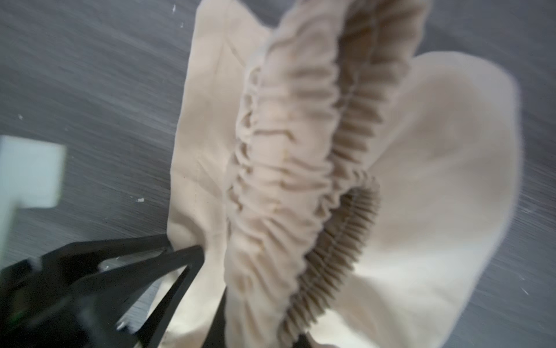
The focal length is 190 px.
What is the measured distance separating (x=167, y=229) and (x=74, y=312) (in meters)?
0.073

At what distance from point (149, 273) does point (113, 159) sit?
0.342ft

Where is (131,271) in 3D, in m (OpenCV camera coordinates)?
(-0.080, 0.053, 0.116)

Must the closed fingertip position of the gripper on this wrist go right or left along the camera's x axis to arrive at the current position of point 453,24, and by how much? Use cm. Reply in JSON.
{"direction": "right", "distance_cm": 16.1}

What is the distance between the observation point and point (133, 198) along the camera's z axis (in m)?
0.176

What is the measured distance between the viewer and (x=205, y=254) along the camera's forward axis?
16.8 cm

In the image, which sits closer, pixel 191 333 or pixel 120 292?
pixel 120 292

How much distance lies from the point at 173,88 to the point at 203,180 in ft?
0.256

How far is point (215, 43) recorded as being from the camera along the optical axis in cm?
13.3

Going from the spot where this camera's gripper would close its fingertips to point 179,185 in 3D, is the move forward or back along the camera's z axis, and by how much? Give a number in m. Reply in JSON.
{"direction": "forward", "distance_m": 0.060}

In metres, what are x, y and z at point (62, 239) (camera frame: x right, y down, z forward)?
(-0.188, 0.055, 0.179)

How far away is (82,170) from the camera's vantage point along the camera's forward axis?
171mm

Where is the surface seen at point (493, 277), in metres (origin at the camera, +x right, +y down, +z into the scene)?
(0.230, 0.096, 0.197)

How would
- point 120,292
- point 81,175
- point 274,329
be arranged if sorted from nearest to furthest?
1. point 274,329
2. point 120,292
3. point 81,175

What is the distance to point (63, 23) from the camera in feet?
0.501

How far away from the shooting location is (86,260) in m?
0.134

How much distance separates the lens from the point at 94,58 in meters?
0.157

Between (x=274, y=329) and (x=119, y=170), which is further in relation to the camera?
(x=119, y=170)

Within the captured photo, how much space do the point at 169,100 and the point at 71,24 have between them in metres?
0.089

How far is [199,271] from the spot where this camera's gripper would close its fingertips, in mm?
101

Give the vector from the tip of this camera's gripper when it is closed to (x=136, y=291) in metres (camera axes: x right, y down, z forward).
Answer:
(-0.077, 0.015, 0.023)

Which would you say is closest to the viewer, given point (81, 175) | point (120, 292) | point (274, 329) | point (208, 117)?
point (274, 329)

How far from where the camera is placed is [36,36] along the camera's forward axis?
0.153 meters

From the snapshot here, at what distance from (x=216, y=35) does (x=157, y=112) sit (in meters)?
0.077

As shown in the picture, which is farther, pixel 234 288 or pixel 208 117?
pixel 208 117

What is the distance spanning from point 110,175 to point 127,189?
0.018m

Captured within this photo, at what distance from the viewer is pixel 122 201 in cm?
17.6
